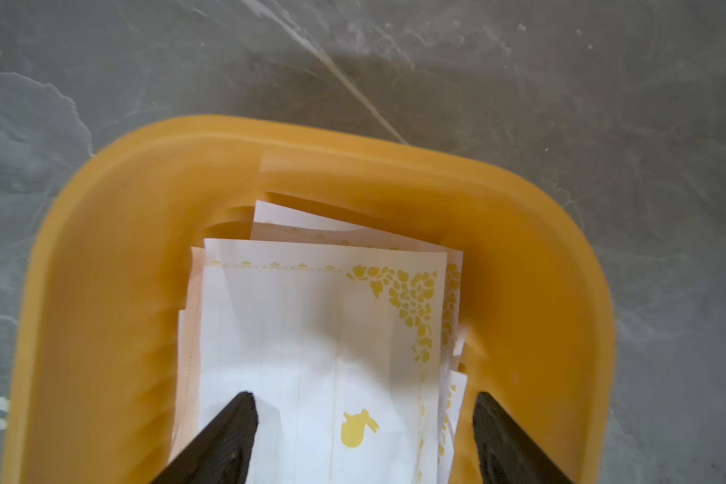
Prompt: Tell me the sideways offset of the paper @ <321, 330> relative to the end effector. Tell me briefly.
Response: 0.6 inches to the left.

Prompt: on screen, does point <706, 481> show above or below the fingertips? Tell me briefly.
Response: In the photo, point <706, 481> is below the fingertips.

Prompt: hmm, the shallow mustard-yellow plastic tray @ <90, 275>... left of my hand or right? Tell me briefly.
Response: It's left for the shallow mustard-yellow plastic tray.

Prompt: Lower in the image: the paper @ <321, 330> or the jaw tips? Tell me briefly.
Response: The jaw tips are lower in the image.

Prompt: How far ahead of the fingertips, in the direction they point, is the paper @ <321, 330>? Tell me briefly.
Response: 1.0 inches ahead.

